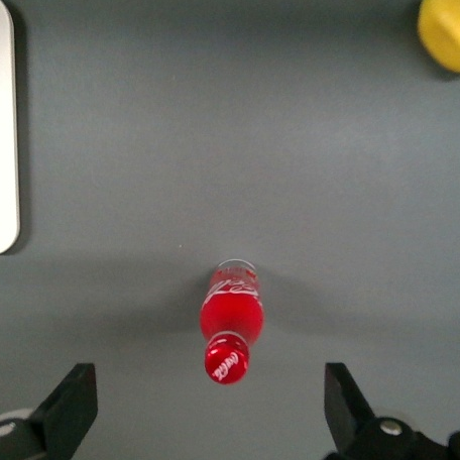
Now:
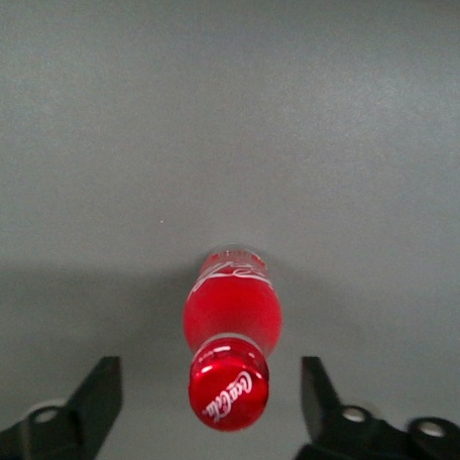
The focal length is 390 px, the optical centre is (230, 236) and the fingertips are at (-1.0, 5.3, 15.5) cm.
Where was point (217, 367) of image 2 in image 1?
[219, 351]
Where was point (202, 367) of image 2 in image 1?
[211, 350]
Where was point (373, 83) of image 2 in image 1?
[331, 135]
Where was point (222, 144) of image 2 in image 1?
[223, 187]
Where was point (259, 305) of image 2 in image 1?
[246, 312]
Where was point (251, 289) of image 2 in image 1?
[241, 301]
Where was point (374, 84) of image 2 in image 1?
[331, 135]
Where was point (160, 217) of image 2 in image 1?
[179, 242]
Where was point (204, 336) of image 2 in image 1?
[212, 332]
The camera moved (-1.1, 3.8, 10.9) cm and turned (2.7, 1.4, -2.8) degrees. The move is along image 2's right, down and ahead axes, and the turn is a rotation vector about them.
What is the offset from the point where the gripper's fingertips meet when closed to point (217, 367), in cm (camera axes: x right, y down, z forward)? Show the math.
Match in image 1: (219, 351)
Lens distortion: small, but the point shifts too little to triangulate reliably
Depth by eye ~ 13.6 cm
Right of the camera = (x - centre x) * depth / focal length = (217 - 230) * 13.6 / 390 = -0.5 cm
Down from the camera = (y - centre y) * depth / focal length = (367 - 236) * 13.6 / 390 = 4.6 cm
From the fingertips = (right, down, depth) - fingertips = (-0.5, 4.6, 13.6) - (-1.0, 5.3, 15.5) = (0.5, -0.7, -1.9) cm
Would the fingertips close on that exact spot? yes
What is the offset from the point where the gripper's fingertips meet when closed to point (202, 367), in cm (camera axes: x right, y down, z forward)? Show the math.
Match in image 1: (211, 350)
Lens distortion: small
Corrected for the turn = (211, 350) rotated by (-2.7, -1.4, 2.8) degrees = (195, 369)
Parallax in x = 195 - 202 = -7 px, too small to triangulate
Depth by eye ~ 14.0 cm
Right of the camera = (x - centre x) * depth / focal length = (202 - 230) * 14.0 / 390 = -1.0 cm
Down from the camera = (y - centre y) * depth / focal length = (367 - 236) * 14.0 / 390 = 4.7 cm
From the fingertips = (right, down, depth) - fingertips = (-1.0, 4.7, 14.0) - (-1.0, 5.3, 15.5) = (0.0, -0.6, -1.5) cm
Would the fingertips close on that exact spot? yes
